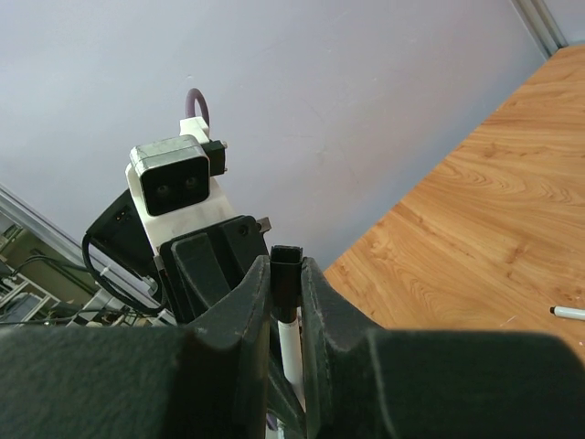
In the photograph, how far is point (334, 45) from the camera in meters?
0.700

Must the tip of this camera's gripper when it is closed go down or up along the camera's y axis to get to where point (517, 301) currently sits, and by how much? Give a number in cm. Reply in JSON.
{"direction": "down", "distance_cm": 7.6}

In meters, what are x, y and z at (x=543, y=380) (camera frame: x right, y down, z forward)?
(0.022, 0.014, 0.031)

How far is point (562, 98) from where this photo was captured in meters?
0.594

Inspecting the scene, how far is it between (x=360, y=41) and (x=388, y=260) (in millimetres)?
434

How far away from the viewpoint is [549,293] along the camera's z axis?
38.0 centimetres

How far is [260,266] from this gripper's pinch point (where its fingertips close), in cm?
2.0

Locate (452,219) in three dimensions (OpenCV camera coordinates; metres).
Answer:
(0.268, 0.005, 0.585)

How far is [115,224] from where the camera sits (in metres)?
0.265

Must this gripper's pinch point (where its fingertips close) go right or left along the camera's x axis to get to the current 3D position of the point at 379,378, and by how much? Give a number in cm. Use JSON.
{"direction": "right", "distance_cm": 1.6}

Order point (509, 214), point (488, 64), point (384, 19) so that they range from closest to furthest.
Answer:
point (509, 214) → point (384, 19) → point (488, 64)

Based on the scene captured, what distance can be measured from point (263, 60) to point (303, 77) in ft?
0.274

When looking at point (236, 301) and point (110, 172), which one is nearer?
point (236, 301)

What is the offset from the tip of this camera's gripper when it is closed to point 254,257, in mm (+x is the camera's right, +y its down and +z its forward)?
(-15, 5, 68)

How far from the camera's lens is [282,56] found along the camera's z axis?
0.694 meters

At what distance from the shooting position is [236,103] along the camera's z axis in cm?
70.9

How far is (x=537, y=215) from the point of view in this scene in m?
0.463

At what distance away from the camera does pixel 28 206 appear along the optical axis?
2.327ft

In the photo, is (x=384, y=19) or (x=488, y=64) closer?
(x=384, y=19)

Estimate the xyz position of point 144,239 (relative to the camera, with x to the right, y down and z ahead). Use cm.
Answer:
(-11.1, 1.7, 27.1)

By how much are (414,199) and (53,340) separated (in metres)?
0.733

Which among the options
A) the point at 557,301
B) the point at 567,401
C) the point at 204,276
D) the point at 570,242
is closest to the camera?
the point at 567,401

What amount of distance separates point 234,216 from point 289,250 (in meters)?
0.103

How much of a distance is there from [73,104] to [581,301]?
82.3 centimetres

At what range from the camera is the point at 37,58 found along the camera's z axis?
633mm

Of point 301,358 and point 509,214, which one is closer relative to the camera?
point 301,358

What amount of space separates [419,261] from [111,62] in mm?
653
